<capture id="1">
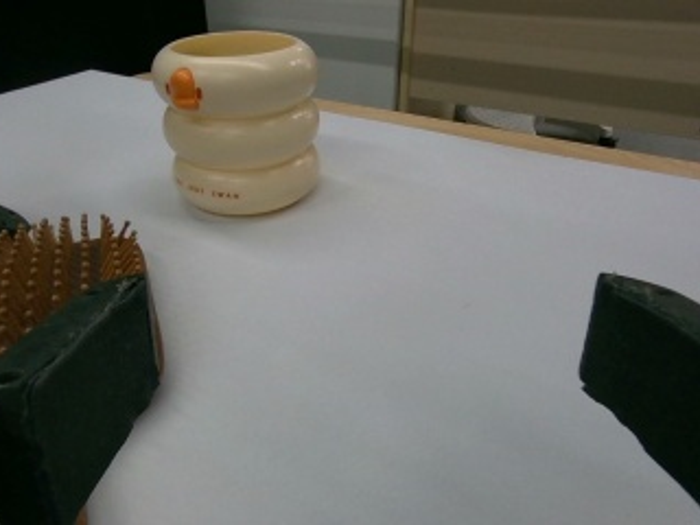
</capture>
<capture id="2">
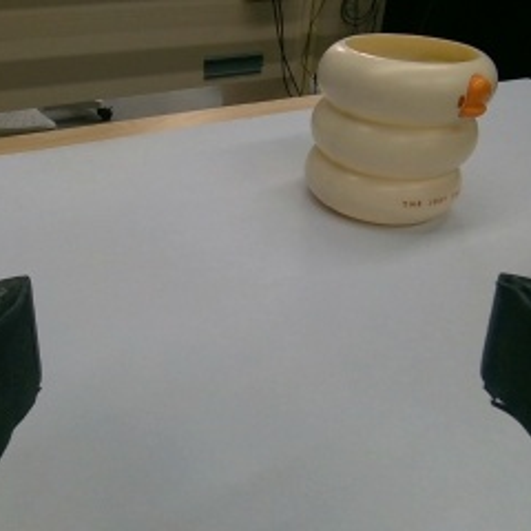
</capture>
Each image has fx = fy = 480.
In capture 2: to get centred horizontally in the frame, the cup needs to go left.
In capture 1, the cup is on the left.
